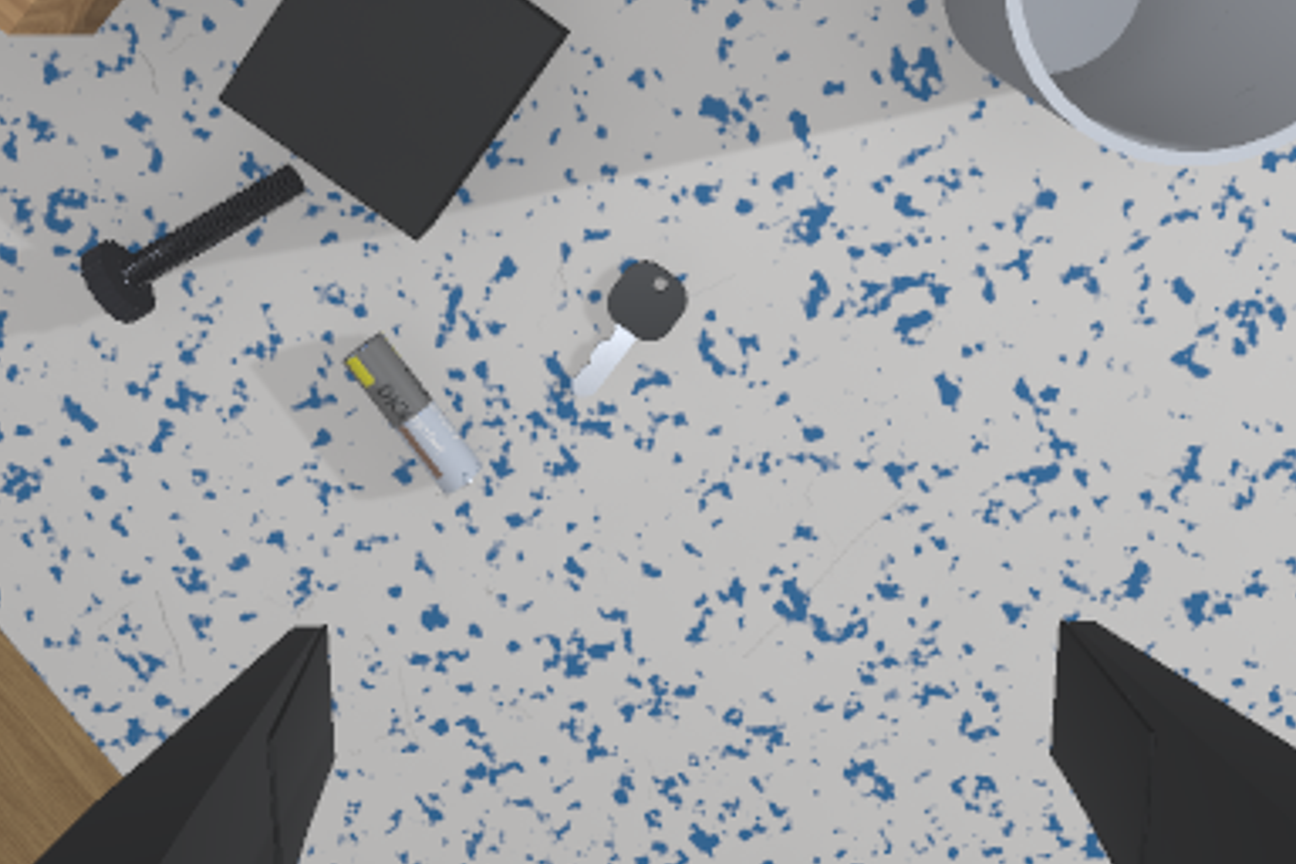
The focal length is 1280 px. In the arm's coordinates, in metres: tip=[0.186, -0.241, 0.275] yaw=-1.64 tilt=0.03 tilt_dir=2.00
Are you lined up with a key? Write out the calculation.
Key: pixel (632, 318)
Where the gripper would land: (661, 301)
Error right in the image ≈ -0.009 m
Error up in the image ≈ -0.005 m
Image right, in the arm's axes = (cos(yaw), sin(yaw)) = (cos(-1.64), sin(-1.64)) = (-0.069, -0.998)
Image up, in the arm's axes = (-sin(yaw), cos(yaw)) = (0.998, -0.069)
Move = error right * image right + error up * image up = -0.009 * (-0.069, -0.998) + (-0.005) * (0.998, -0.069) = (-0.004, 0.009) m
New position = tip + move = (0.186, -0.241) + (-0.004, 0.009) = (0.182, -0.232) m
Distance to move = sqrt((-0.004)^2 + 0.009^2) = 0.010 m
Lined up (within 0.02 m)? 0.010 < 0.02, so yes
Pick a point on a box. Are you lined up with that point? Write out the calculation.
Box: pixel (393, 62)
Where the gripper would land: (661, 301)
Error right in the image ≈ -0.071 m
Error up in the image ≈ 0.069 m
Image right, in the arm's axes = (cos(yaw), sin(yaw)) = (cos(-1.64), sin(-1.64)) = (-0.069, -0.998)
Image up, in the arm's axes = (-sin(yaw), cos(yaw)) = (0.998, -0.069)
Move = error right * image right + error up * image up = -0.071 * (-0.069, -0.998) + 0.069 * (0.998, -0.069) = (0.074, 0.066) m
New position = tip + move = (0.186, -0.241) + (0.074, 0.066) = (0.260, -0.175) m
Distance to move = sqrt(0.074^2 + 0.066^2) = 0.099 m
Lined up (within 0.02 m)? 0.099 >= 0.02, so no
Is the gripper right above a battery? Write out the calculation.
Battery: pixel (413, 413)
Where the gripper would land: (661, 301)
Error right in the image ≈ -0.072 m
Error up in the image ≈ -0.030 m
Image right, in the arm's axes = (cos(yaw), sin(yaw)) = (cos(-1.64), sin(-1.64)) = (-0.069, -0.998)
Image up, in the arm's axes = (-sin(yaw), cos(yaw)) = (0.998, -0.069)
Move = error right * image right + error up * image up = -0.072 * (-0.069, -0.998) + (-0.030) * (0.998, -0.069) = (-0.025, 0.074) m
New position = tip + move = (0.186, -0.241) + (-0.025, 0.074) = (0.161, -0.167) m
Distance to move = sqrt((-0.025)^2 + 0.074^2) = 0.078 m
Lined up (within 0.02 m)? 0.078 >= 0.02, so no
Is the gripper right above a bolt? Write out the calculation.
Bolt: pixel (177, 248)
Where the gripper would land: (661, 301)
Error right in the image ≈ -0.136 m
Error up in the image ≈ 0.019 m
Image right, in the arm's axes = (cos(yaw), sin(yaw)) = (cos(-1.64), sin(-1.64)) = (-0.069, -0.998)
Image up, in the arm's axes = (-sin(yaw), cos(yaw)) = (0.998, -0.069)
Move = error right * image right + error up * image up = -0.136 * (-0.069, -0.998) + 0.019 * (0.998, -0.069) = (0.028, 0.134) m
New position = tip + move = (0.186, -0.241) + (0.028, 0.134) = (0.214, -0.107) m
Distance to move = sqrt(0.028^2 + 0.134^2) = 0.137 m
Lined up (within 0.02 m)? 0.137 >= 0.02, so no
